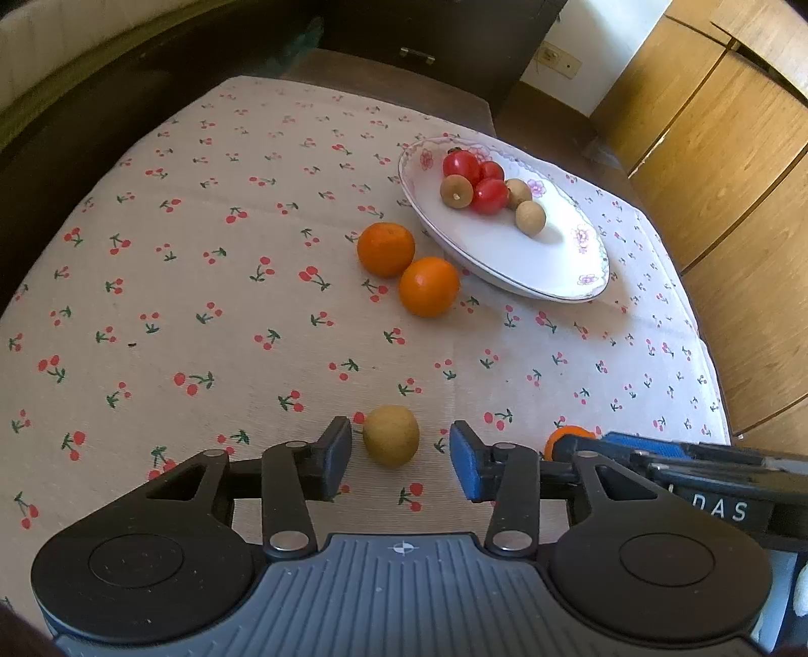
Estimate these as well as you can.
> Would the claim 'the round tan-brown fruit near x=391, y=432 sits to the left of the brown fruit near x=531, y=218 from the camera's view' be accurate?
yes
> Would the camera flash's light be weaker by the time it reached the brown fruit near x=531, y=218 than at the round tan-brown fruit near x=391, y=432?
yes
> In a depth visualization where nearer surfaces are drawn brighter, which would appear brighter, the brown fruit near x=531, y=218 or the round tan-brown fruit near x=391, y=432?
the round tan-brown fruit
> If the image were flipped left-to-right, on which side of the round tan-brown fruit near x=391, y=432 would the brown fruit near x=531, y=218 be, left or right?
left
